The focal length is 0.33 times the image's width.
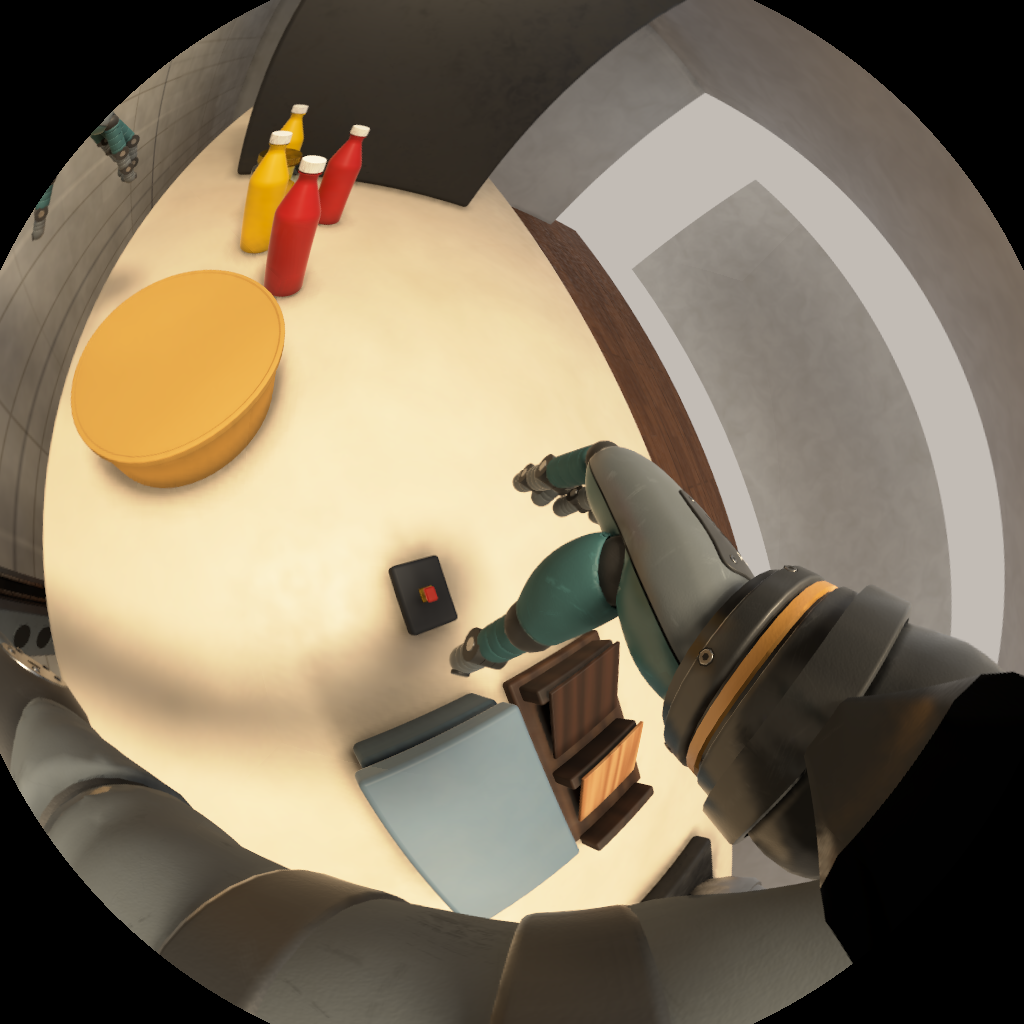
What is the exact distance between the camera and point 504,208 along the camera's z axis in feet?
2.901

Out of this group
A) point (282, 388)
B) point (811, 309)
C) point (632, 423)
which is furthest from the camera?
point (811, 309)

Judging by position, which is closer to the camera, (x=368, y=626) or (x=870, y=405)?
(x=368, y=626)

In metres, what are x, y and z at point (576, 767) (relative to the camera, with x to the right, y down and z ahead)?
(0.086, 0.342, 0.362)

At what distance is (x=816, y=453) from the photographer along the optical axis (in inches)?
141.35

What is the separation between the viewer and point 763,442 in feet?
13.950

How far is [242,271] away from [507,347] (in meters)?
0.509

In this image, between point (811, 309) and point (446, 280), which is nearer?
point (446, 280)

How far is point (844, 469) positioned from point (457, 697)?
5768mm

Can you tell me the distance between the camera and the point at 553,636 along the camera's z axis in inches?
4.37

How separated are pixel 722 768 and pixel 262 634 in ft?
1.215

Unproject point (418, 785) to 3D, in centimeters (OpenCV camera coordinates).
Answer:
(-7.9, 23.1, 21.6)

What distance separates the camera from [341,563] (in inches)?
13.18

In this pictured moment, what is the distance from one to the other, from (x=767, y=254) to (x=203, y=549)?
6.731 meters

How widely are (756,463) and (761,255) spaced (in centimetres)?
352.8

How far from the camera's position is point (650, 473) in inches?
4.31

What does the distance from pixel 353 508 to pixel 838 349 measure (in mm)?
6017

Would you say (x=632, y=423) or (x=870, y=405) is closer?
(x=632, y=423)

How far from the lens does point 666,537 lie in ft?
0.277

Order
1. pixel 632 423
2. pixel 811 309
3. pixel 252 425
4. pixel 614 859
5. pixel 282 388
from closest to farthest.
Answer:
1. pixel 252 425
2. pixel 282 388
3. pixel 614 859
4. pixel 632 423
5. pixel 811 309

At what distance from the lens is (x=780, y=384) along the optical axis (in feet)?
12.511

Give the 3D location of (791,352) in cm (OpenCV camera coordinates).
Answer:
(422.0, -240.8, 352.5)

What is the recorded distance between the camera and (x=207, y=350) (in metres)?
0.216
